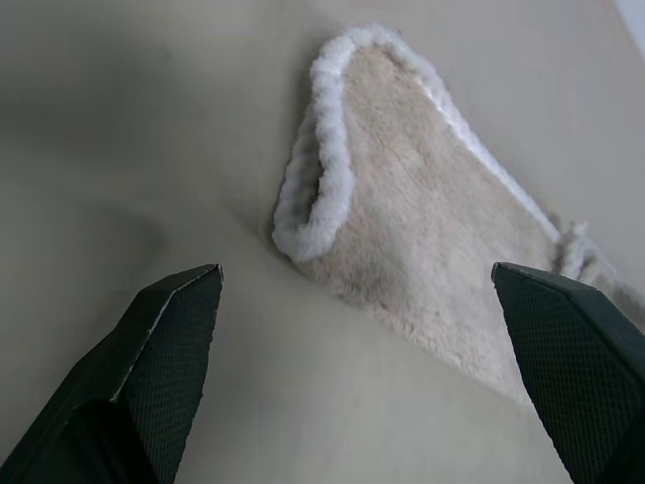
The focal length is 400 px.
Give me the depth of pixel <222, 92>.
About 11.9 centimetres
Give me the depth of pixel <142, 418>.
About 6.0 centimetres
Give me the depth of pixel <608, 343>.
About 6.1 centimetres
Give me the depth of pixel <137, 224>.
About 9.8 centimetres
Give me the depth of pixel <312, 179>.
About 12.8 centimetres
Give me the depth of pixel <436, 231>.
About 17.1 centimetres
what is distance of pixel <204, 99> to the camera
About 11.5 centimetres
